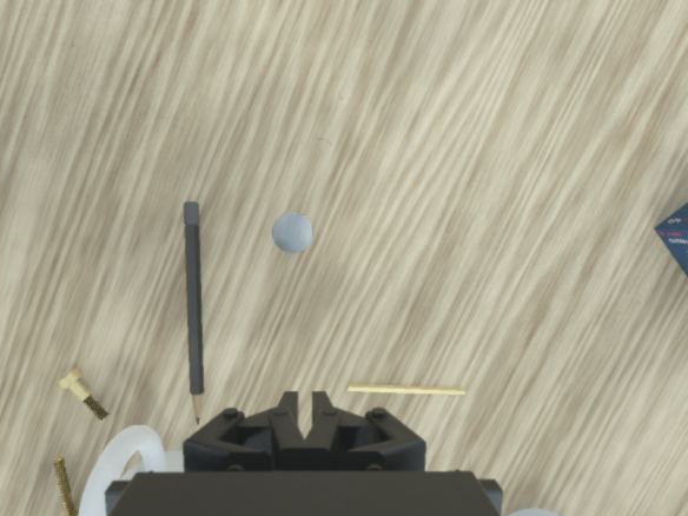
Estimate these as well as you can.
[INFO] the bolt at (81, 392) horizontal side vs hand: left
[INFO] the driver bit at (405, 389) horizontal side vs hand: right
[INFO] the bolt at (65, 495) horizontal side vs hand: left
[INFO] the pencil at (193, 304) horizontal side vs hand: left
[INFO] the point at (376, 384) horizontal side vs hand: right
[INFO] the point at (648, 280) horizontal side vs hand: right
